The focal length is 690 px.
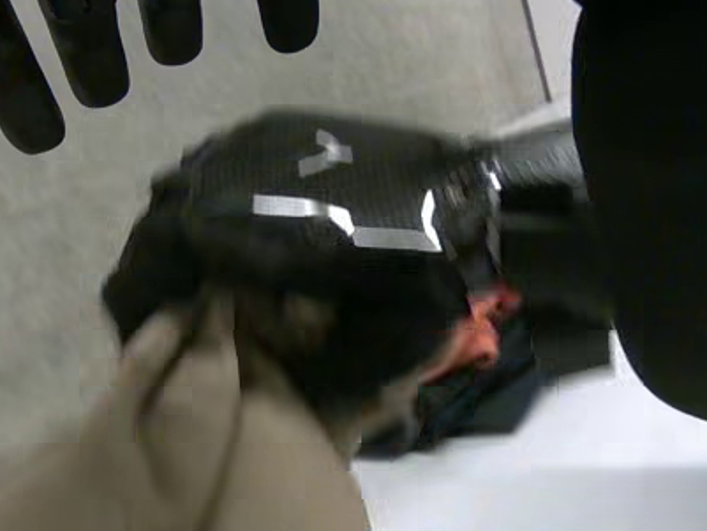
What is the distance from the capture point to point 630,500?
16.80 inches

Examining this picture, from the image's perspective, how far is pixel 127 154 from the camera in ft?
2.771

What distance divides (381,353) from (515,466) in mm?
341

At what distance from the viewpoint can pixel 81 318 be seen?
74.0cm

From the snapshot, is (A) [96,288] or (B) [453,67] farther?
(B) [453,67]

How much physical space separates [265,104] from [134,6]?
0.885ft

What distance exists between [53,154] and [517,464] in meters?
0.578

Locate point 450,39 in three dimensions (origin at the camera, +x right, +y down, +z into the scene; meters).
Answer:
(0.252, -0.592, 1.879)

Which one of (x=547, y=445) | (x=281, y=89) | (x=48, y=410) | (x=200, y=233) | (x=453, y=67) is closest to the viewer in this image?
(x=200, y=233)

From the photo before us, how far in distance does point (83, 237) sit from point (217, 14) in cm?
45.9

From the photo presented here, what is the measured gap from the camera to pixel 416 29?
5.578 ft

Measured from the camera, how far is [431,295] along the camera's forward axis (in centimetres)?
20.3

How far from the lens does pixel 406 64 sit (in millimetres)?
1603

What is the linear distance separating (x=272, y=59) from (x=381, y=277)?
3.363ft

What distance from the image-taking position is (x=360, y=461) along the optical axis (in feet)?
1.915

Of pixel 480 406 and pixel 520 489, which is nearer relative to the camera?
pixel 520 489

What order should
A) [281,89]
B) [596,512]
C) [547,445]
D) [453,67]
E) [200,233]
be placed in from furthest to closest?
[453,67] → [281,89] → [547,445] → [596,512] → [200,233]

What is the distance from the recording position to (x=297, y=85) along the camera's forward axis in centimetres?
120.5

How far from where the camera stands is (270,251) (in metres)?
0.200

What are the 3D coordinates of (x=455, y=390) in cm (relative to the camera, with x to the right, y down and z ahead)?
(8.2, 10.2, 56.3)

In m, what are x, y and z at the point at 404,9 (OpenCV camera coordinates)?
(0.116, -0.593, 1.656)

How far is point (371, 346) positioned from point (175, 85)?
82.3cm

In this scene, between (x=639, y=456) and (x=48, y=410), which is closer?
(x=639, y=456)
